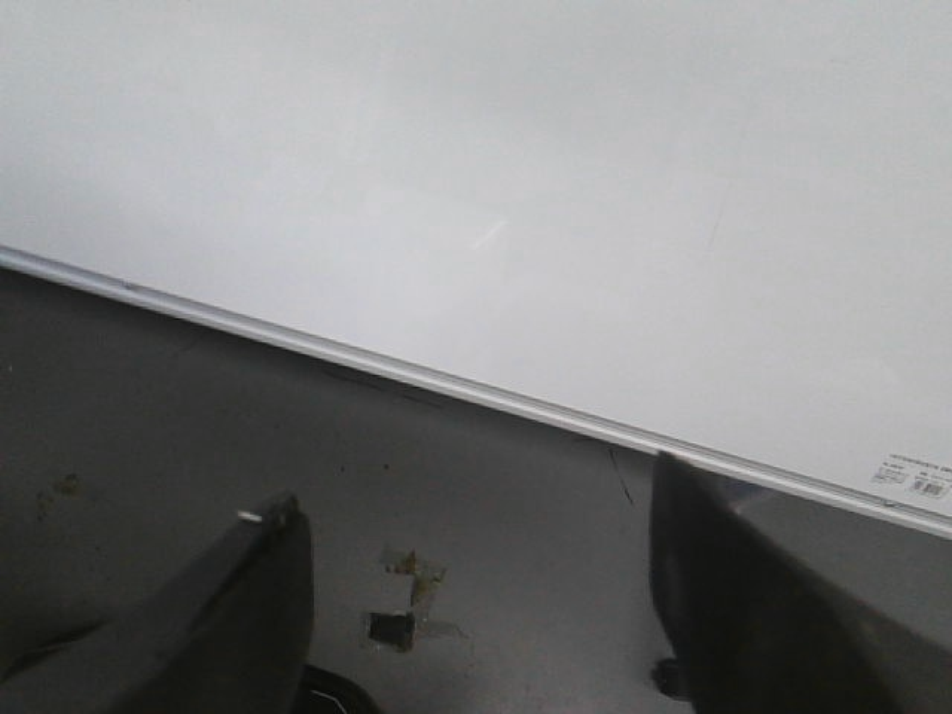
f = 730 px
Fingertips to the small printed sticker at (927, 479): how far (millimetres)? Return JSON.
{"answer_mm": 443}
